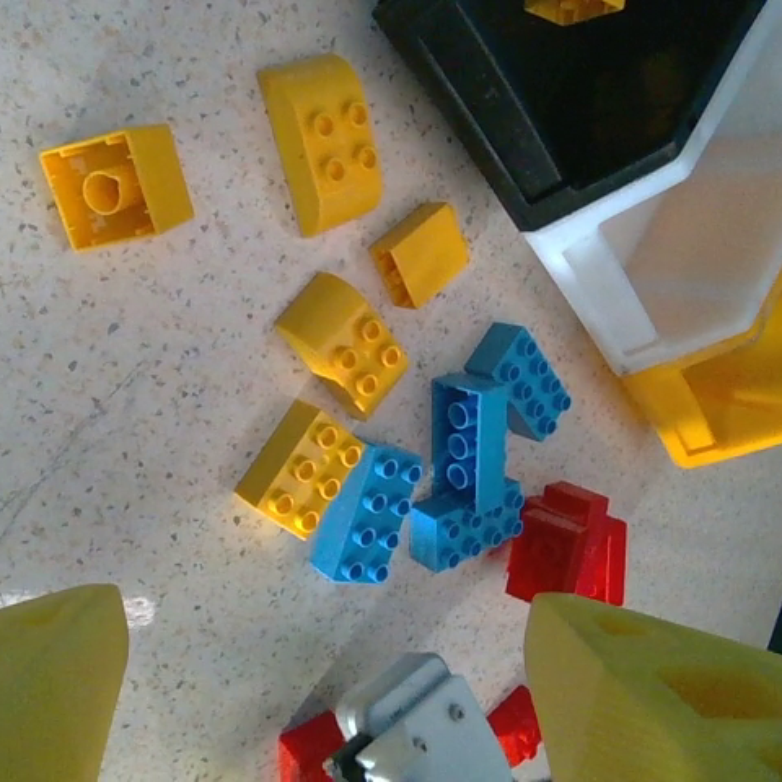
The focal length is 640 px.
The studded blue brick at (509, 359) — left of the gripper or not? no
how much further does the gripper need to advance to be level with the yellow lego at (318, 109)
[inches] 7.1in
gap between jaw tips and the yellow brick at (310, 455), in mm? 165mm
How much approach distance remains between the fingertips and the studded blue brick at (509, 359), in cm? 22.2cm
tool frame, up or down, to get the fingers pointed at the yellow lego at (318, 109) up
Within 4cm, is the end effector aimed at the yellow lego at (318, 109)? no
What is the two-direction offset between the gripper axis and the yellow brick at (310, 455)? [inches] left: 0.2in, down: 2.7in
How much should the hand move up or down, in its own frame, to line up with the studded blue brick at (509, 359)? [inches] down: 2.2in
